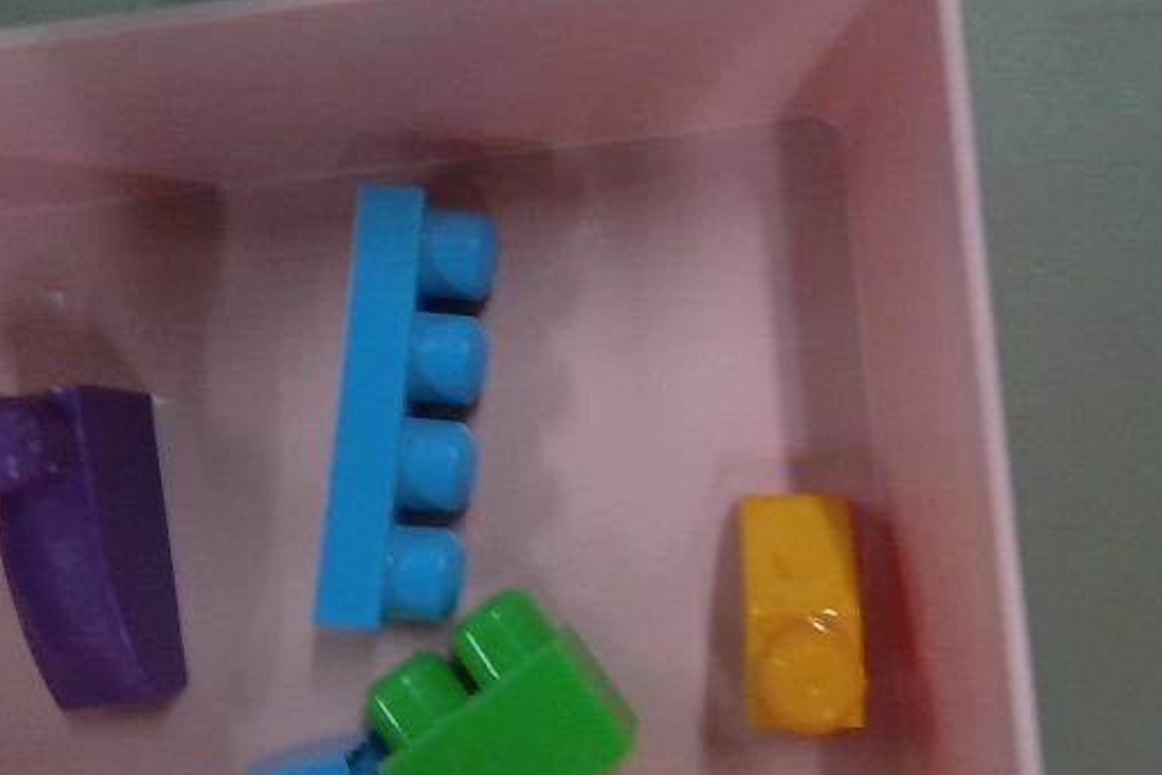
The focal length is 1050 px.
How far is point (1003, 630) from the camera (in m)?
0.220
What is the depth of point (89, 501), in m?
0.298
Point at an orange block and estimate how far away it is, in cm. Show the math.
Location: (799, 571)
Endpoints: (744, 616), (860, 612)
Size in pixels = sqrt((860 - 744)**2 + (616 - 612)**2) = 116 px
Actual size ~ 3.1 cm
Depth = focal length * actual size / size in pixels = 1050 * 3.1 / 116 = 28.1 cm
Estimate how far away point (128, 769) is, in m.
0.330
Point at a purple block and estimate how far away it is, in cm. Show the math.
Location: (67, 460)
Endpoints: (47, 391), (87, 704)
Size in pixels = sqrt((87 - 47)**2 + (704 - 391)**2) = 316 px
Actual size ~ 9.3 cm
Depth = focal length * actual size / size in pixels = 1050 * 9.3 / 316 = 30.9 cm
